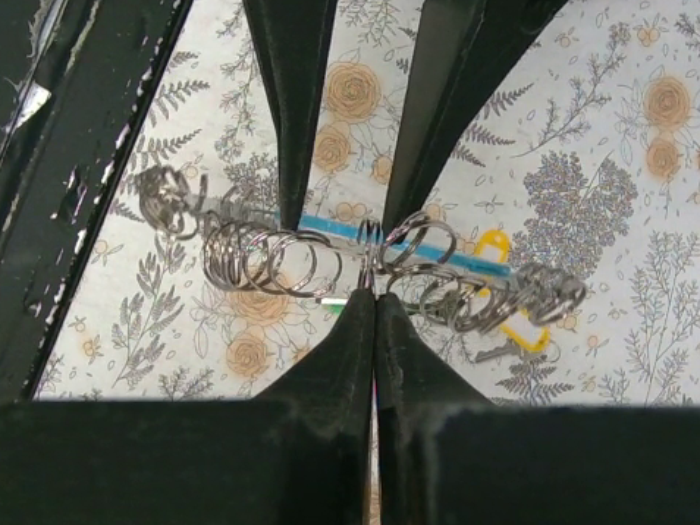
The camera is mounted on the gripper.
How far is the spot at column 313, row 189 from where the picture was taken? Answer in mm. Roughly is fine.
roughly 382mm
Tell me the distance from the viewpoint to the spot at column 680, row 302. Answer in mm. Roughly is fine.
roughly 427mm
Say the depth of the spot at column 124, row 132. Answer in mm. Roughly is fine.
roughly 363mm
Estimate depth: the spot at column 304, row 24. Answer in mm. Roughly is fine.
roughly 121mm
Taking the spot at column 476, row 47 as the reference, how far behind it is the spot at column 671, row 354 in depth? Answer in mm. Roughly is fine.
roughly 305mm
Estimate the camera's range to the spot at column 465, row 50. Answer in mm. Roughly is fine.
roughly 126mm
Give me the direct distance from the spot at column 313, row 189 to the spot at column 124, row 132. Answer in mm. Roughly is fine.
roughly 124mm
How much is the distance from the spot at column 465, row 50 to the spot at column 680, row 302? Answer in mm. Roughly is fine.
roughly 386mm
